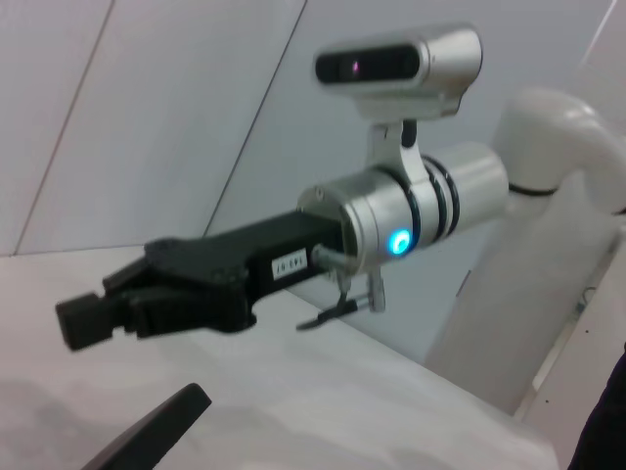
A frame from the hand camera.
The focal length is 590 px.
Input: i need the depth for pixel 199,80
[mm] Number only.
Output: 729
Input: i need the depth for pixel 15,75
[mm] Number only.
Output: 481
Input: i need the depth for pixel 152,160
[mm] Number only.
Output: 718
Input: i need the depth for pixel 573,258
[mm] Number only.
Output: 1847
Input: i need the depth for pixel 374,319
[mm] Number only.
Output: 897
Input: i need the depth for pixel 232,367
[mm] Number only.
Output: 581
